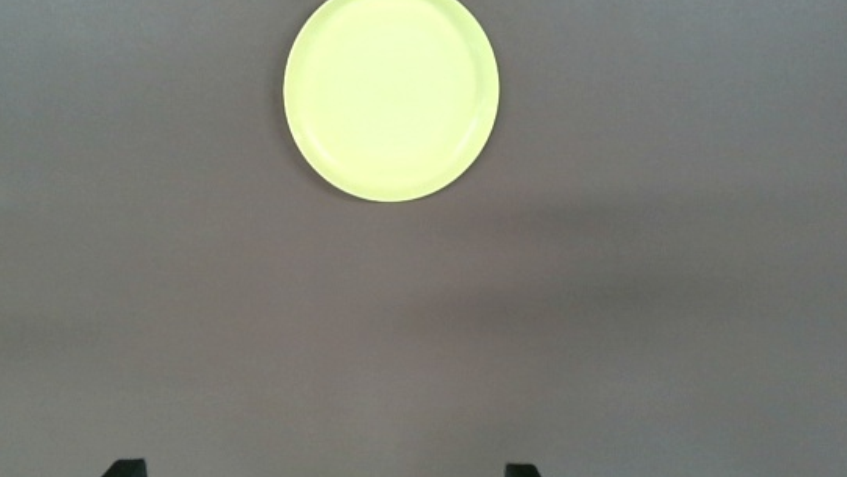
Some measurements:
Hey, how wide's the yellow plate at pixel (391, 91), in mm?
185 mm
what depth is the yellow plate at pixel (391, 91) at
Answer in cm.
52.7 cm
